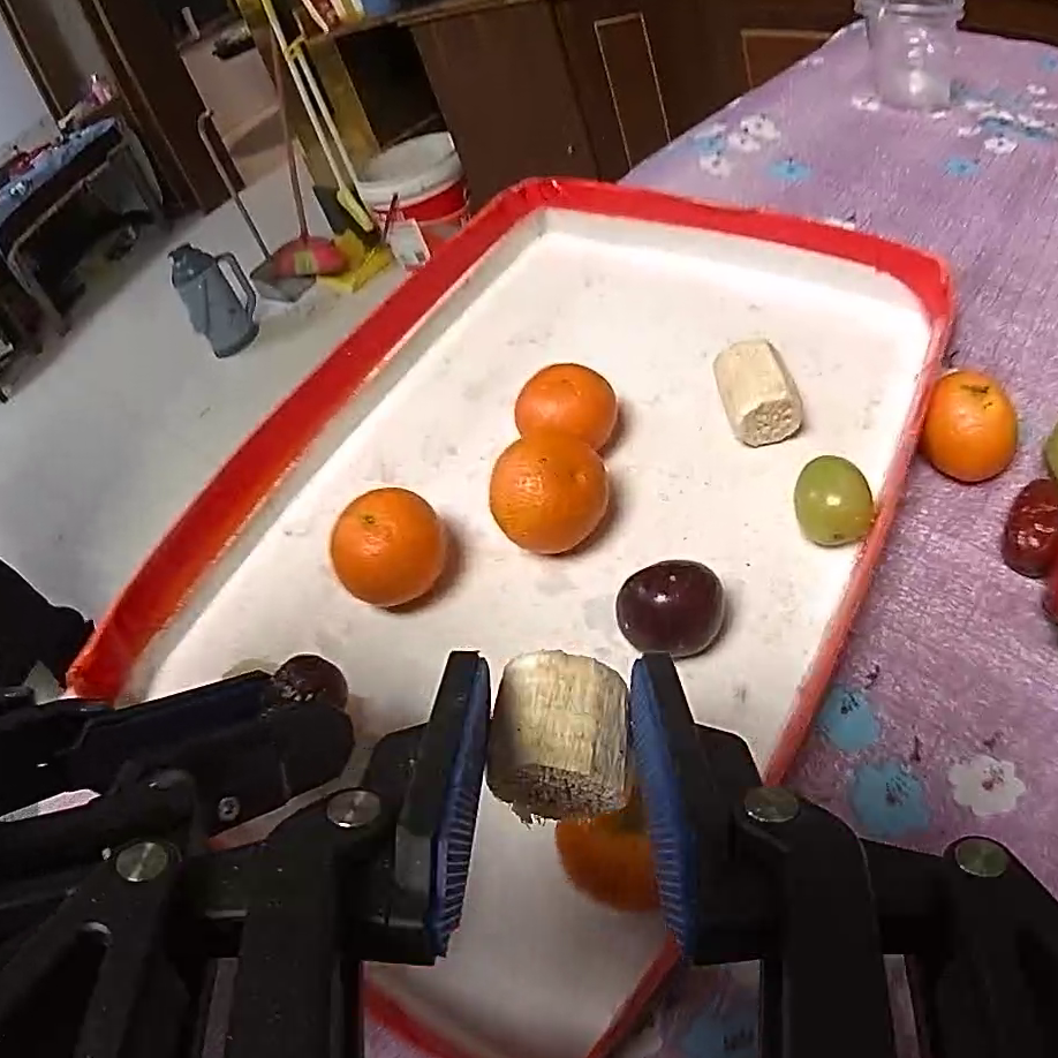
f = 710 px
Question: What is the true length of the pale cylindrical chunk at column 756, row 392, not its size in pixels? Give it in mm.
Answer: 35 millimetres

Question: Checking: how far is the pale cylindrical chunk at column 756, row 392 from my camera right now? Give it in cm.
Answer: 21.6 centimetres

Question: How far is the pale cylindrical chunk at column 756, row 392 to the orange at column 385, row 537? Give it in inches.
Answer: 4.8 inches

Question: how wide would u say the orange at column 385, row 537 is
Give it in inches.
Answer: 1.4 inches

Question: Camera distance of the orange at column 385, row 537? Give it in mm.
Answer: 203 millimetres

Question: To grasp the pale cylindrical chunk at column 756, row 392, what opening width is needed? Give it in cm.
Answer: 2.3 centimetres

